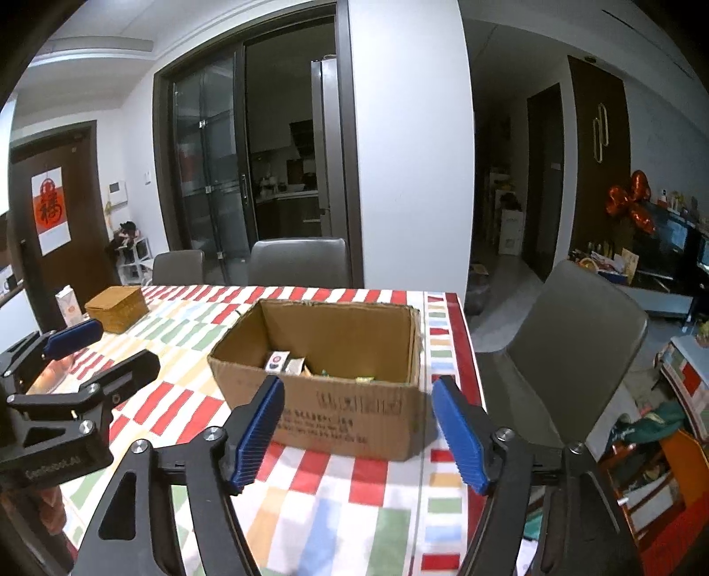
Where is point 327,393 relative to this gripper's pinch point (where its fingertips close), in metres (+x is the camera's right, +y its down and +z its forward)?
(-0.030, 0.047, 0.119)

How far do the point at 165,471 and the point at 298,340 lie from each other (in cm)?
35.0

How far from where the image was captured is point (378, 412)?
9.85 inches

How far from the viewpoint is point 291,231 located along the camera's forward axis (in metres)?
3.60

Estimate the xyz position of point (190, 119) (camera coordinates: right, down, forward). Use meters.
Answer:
(-1.203, -1.327, 1.341)

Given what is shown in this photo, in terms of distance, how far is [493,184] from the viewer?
3.21m

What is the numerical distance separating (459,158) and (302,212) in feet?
8.81

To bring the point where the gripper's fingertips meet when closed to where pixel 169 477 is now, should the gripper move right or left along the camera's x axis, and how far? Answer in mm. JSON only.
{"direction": "left", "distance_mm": 67}

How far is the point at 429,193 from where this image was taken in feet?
4.17

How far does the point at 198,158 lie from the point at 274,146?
6.854ft

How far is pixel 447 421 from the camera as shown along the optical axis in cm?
10.3

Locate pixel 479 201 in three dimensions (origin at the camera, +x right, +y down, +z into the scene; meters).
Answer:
(1.776, -1.514, 3.530)

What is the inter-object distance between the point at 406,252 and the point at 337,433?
1.27m

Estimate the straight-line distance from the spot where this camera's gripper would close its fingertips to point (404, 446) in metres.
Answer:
0.20

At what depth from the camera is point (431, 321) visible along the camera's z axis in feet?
1.94

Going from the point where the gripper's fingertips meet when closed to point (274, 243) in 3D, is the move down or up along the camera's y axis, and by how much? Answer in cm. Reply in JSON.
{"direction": "up", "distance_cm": 25.1}

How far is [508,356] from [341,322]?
26.64 inches

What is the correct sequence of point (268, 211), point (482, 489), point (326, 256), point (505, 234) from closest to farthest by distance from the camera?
point (482, 489), point (326, 256), point (505, 234), point (268, 211)

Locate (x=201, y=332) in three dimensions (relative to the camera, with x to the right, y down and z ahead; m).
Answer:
(-0.389, 0.067, 0.595)

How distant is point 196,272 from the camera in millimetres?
903

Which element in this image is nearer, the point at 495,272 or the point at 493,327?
the point at 493,327

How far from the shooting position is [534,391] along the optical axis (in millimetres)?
661

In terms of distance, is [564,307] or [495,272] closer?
[564,307]

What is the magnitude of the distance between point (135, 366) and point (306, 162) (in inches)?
154.06

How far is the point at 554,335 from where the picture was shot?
58.8cm

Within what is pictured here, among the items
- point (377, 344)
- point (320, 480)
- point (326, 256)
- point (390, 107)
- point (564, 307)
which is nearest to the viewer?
point (320, 480)
